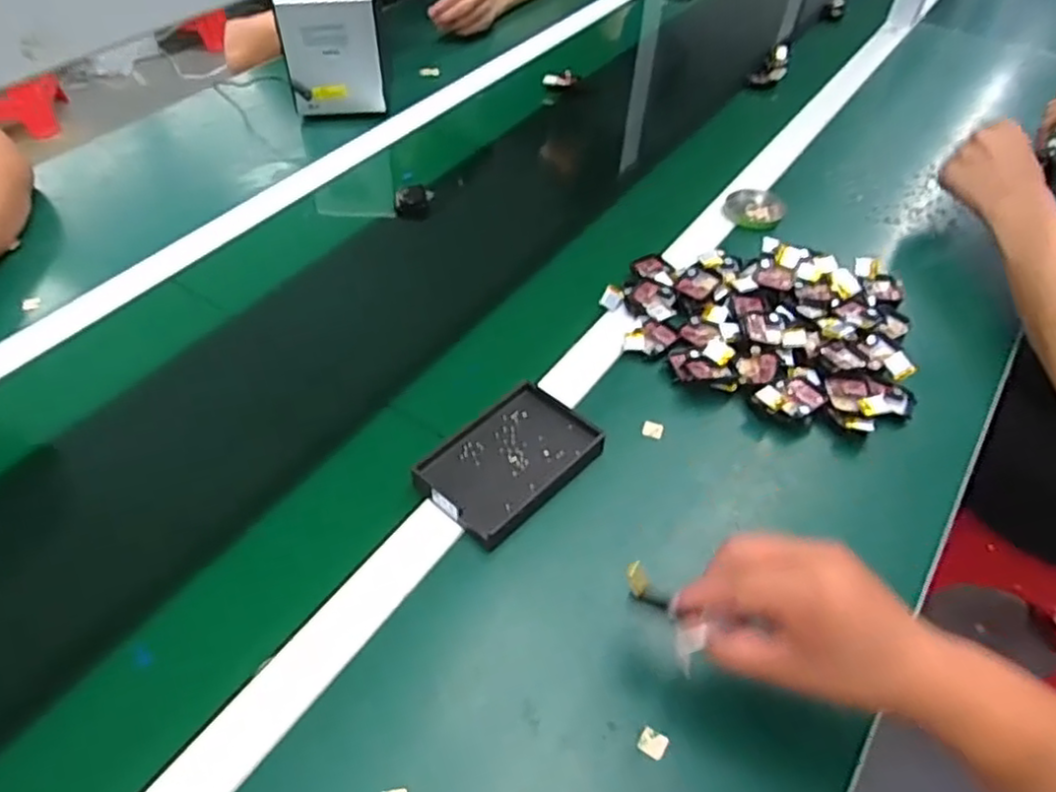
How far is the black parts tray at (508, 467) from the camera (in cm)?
55.0
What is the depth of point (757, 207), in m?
0.770
